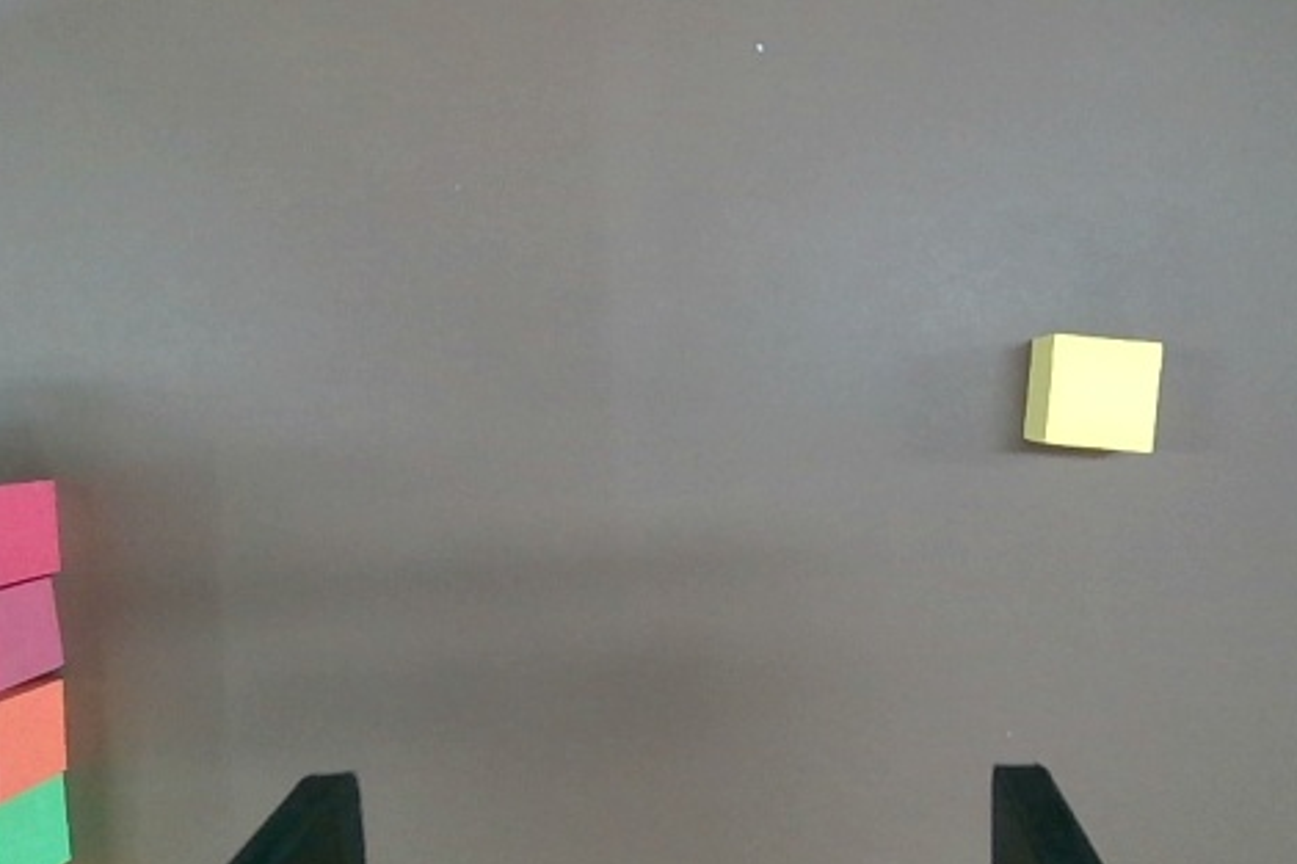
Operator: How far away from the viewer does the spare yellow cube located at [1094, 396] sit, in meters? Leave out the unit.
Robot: 0.598
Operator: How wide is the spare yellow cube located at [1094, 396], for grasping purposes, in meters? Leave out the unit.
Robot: 0.072
